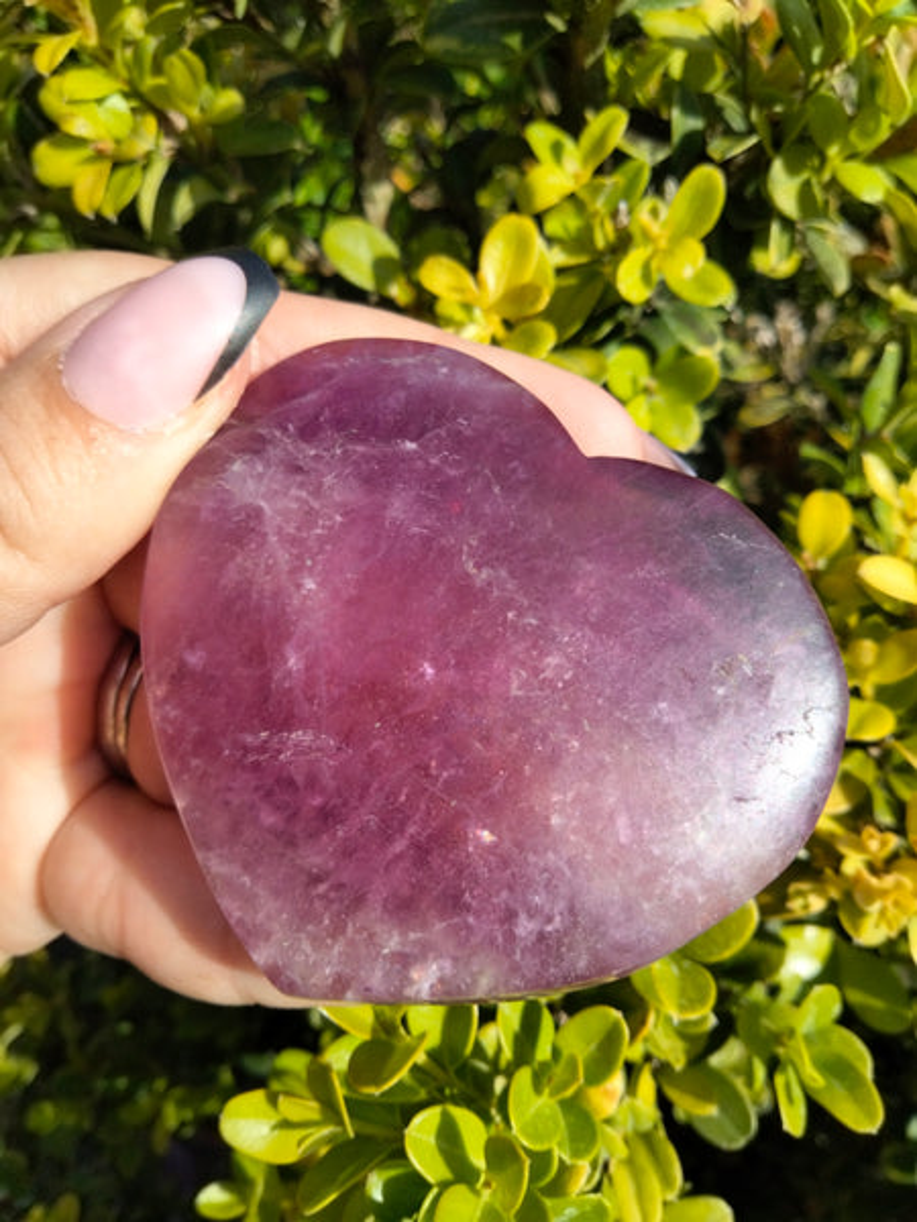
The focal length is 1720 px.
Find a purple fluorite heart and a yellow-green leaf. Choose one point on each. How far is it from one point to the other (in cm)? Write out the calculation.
Purple fluorite heart: pixel (473, 689), depth ~ 15.1 cm
Yellow-green leaf: pixel (844, 1078), depth ~ 16.7 cm
Offset in the image plane ~ 5.3 cm
Depth offset = 16.7 - 15.1 = 1.6 cm
Distance = sqrt(offset in the image plane**2 + depth offset**2) = sqrt(5.3**2 + 1.6**2) = 5.5 cm
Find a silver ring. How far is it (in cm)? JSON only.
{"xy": [119, 701], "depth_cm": 19.9}
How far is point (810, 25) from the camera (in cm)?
16.4
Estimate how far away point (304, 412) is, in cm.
16.3
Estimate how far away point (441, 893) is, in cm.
15.0
